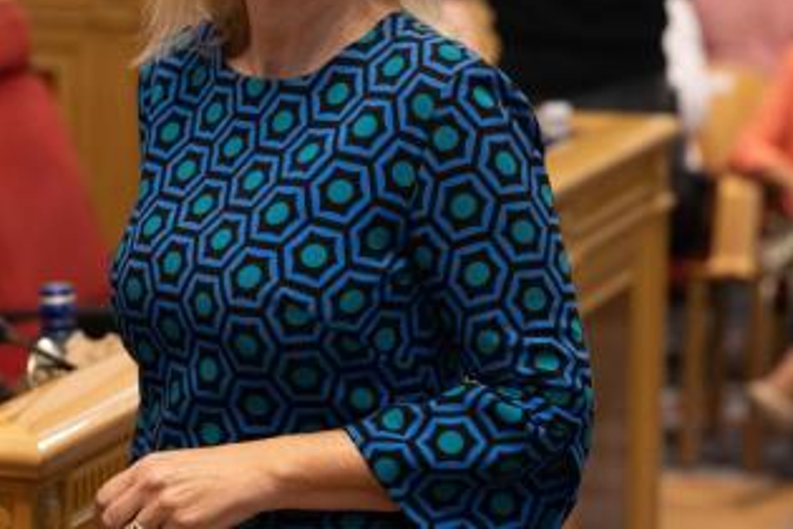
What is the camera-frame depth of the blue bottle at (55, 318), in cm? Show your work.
Opposite edges: (58, 280), (58, 346)
Physical size across the line of sight ≈ 9.3 cm
Apparent size = 346 − 280 = 66 px
Focal length ≈ 2660 px
Distance = focal length × physical size / apparent size = 2660 × 9.3 / 66 = 374.8 cm
